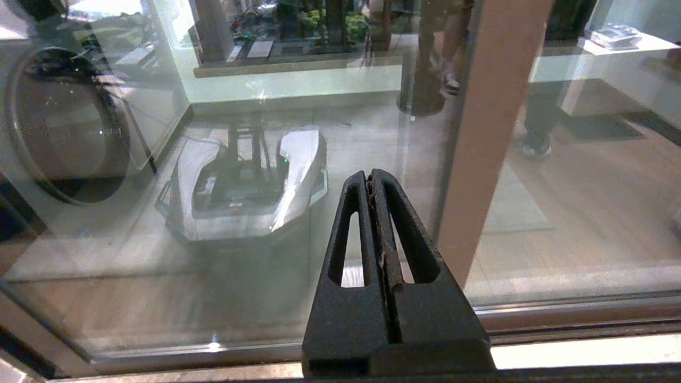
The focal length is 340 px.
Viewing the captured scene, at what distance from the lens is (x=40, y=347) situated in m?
0.883

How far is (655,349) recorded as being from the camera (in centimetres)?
93.7

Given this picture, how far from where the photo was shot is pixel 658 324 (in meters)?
0.966

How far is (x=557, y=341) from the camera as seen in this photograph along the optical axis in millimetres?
979

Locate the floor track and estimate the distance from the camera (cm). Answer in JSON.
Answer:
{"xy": [585, 330], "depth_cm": 98.7}

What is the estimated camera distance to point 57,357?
927mm

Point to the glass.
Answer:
(159, 239)
